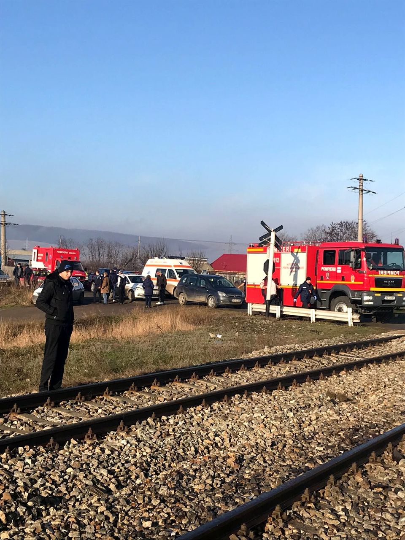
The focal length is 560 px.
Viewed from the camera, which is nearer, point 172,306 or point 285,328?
point 285,328

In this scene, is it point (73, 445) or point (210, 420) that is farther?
point (210, 420)

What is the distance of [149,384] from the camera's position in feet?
30.3

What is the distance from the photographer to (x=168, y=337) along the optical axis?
1595 cm

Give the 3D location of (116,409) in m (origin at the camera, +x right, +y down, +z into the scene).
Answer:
(-1.18, 1.92, 7.73)

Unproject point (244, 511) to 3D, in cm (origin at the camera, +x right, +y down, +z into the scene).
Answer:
(32, 184, 429)

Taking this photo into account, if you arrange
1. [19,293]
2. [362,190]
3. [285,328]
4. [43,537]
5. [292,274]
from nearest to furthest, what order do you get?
[43,537], [285,328], [292,274], [19,293], [362,190]

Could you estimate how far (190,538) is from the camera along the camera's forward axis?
3.89 m

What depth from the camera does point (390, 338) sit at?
1662 cm

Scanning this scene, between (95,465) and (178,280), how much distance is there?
25666 mm

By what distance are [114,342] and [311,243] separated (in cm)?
1052

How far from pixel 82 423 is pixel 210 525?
2867mm

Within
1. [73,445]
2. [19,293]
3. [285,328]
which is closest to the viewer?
[73,445]

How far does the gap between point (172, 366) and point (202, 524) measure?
7159 millimetres

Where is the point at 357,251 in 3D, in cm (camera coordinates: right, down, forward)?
(544, -64, 1967)

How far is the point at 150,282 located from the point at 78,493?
2079 cm

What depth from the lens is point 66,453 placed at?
5891mm

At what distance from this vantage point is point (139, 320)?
18625mm

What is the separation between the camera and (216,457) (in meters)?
5.98

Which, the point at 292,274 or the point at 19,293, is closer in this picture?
the point at 292,274

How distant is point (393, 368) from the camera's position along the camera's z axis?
38.8 feet

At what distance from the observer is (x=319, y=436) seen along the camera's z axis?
6867 millimetres

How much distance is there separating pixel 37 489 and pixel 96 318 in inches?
625
